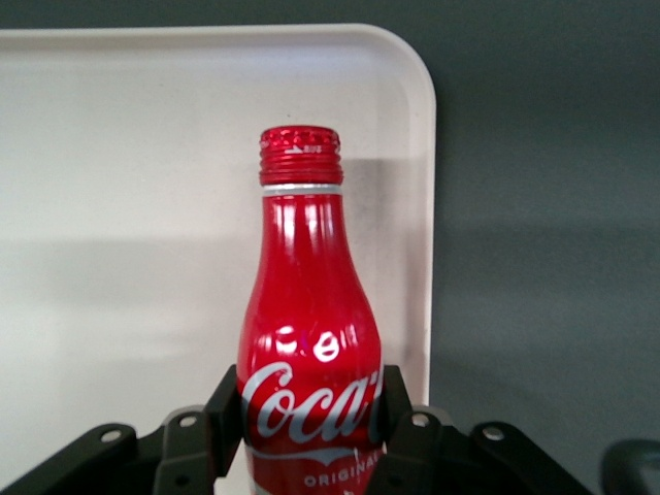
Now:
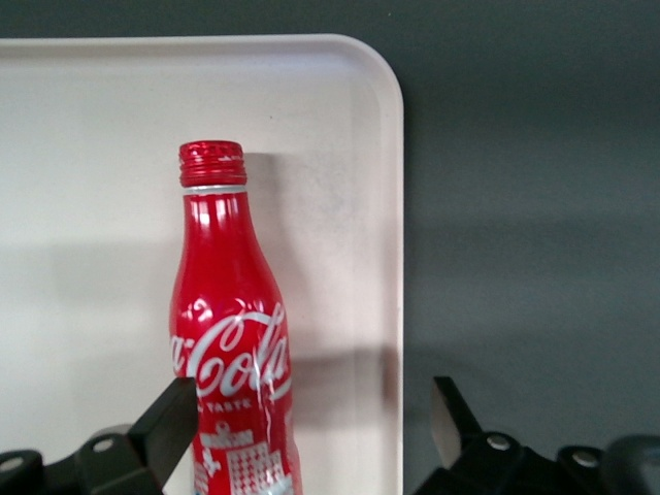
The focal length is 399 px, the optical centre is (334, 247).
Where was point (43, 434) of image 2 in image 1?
[39, 451]
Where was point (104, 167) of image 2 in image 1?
[109, 168]
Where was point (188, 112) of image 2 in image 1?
[199, 110]
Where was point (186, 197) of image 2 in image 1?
moved
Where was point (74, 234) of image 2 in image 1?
[76, 239]
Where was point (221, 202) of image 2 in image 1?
moved
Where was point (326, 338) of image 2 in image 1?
hidden
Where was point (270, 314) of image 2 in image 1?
moved
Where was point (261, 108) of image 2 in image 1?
[278, 106]
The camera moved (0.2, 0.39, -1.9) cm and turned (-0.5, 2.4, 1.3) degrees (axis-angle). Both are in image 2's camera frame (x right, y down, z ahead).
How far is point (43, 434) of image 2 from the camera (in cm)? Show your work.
Match in image 1: (39, 451)
Lens distortion: small
Without the rotation = (39, 451) rotated by (0.5, -2.4, -1.3) degrees = (19, 460)
Shift in y = 460 - 434 = 26 px
Pixels from centre = 460 - 247 = 213 px
Depth = (focal length · move down - pixels from centre · move ahead) / shift = (399 · 0.39 - 213 · (-1.9)) / 26 = (155.61 - (-404.7)) / 26 = 560.31 / 26 = 21.6 cm
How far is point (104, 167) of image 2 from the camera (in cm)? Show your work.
Match in image 1: (109, 168)
Lens distortion: small
Without the rotation = (109, 168) rotated by (0.5, -2.4, -1.3) degrees = (84, 168)
Shift in x = 84 - 104 = -20 px
Pixels from centre = 84 - 334 = -250 px
Depth = (focal length · move right - pixels from centre · move ahead) / shift = (399 · 0.2 - (-250) · (-1.9)) / (-20) = (79.8 - 475) / (-20) = -395.2 / (-20) = 19.8 cm
